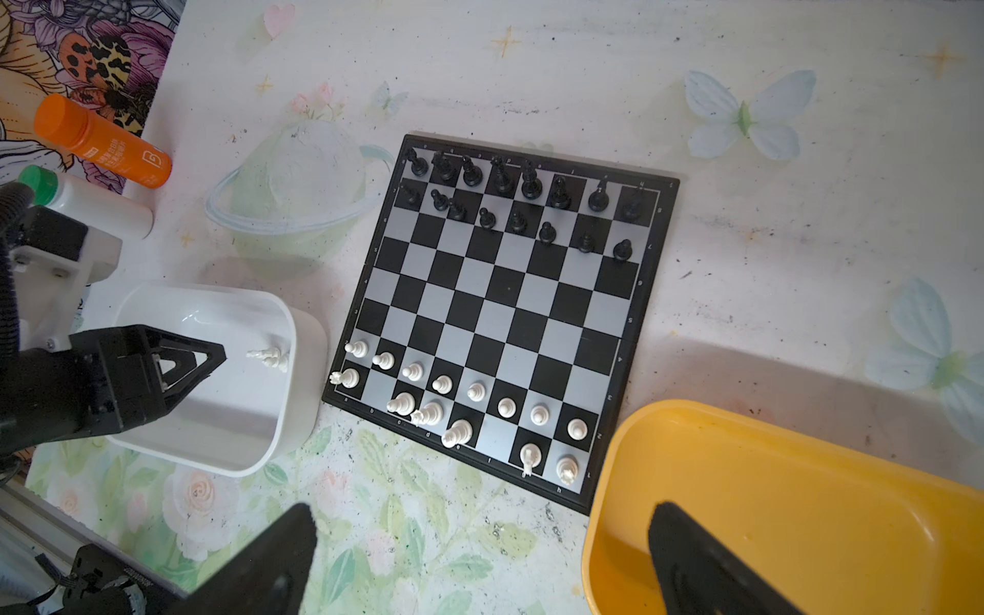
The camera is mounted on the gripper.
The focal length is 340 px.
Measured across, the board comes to 28.0 centimetres.
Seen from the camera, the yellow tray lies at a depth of 25.5 centimetres.
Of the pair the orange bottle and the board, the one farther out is the orange bottle.
